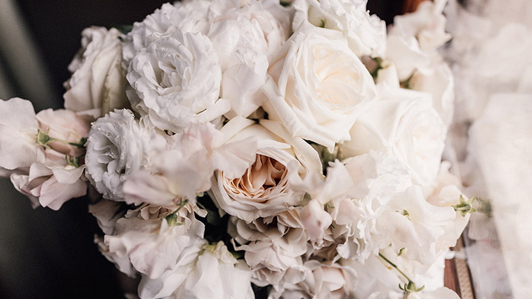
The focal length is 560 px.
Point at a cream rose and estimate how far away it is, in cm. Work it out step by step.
Pixel: (318, 89)
Opposite edges: (299, 33), (332, 149)
Size in the image = √((332 - 299)² + (149 - 33)²) = 121 px
Physical size ≈ 7.7 cm
Depth = focal length × physical size / size in the image = 560 × 7.7 / 121 = 35.6 cm
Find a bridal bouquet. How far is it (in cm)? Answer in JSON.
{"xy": [257, 158], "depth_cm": 36.6}
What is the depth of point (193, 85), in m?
0.339
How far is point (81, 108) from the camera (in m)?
0.424
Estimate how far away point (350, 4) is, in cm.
38.2
